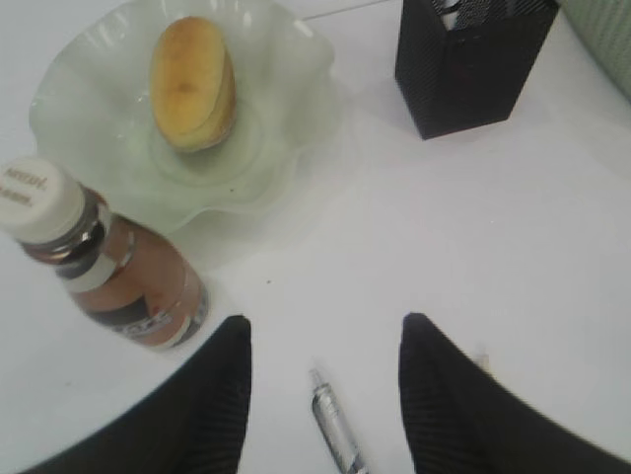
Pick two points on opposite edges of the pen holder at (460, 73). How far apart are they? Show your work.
Real span ≈ 10.2 cm
Edge pixels: (395, 69), (529, 69)
Apparent span = 529 − 395 = 134 px
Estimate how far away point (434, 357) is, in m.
0.094
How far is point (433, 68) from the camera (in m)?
0.319
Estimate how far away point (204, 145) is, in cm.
34.3
